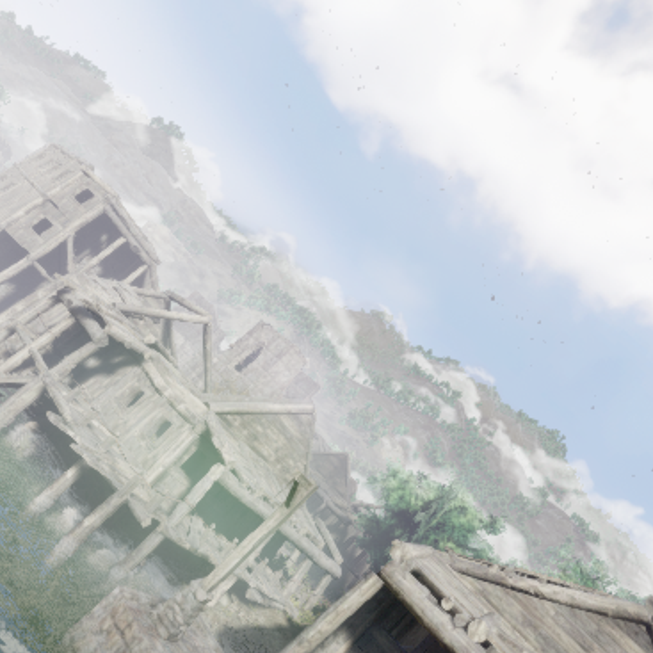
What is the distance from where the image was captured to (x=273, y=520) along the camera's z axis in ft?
46.5

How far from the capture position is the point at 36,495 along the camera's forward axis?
1839 cm

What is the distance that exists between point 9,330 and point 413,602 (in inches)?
788

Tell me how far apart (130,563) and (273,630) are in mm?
8164

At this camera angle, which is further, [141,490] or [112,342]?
[112,342]

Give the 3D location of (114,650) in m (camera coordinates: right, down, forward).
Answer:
(-4.49, 6.93, 12.37)

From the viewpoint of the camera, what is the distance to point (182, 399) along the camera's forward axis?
21.2 m

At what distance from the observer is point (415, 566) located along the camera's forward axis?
1260 centimetres

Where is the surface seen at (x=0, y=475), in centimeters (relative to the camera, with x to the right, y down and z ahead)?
(-967, 449, 1752)

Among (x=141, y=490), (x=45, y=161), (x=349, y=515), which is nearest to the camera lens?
(x=141, y=490)

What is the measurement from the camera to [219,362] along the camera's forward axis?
145ft

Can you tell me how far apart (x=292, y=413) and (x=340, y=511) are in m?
24.0

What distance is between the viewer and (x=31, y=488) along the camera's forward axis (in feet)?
60.7

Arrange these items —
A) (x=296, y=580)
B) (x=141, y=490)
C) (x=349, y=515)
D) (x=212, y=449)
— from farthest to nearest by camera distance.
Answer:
(x=349, y=515) > (x=296, y=580) > (x=212, y=449) > (x=141, y=490)

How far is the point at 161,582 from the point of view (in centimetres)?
1963

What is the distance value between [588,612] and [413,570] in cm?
430

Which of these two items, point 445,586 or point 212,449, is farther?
point 212,449

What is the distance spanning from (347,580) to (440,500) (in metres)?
20.6

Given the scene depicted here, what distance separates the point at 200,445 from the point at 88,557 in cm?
488

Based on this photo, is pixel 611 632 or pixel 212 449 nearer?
pixel 611 632

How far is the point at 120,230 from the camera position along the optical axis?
35.0 meters

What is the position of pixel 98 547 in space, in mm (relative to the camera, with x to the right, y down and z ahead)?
(-7050, 6908, 18113)

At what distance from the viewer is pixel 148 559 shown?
65.8ft
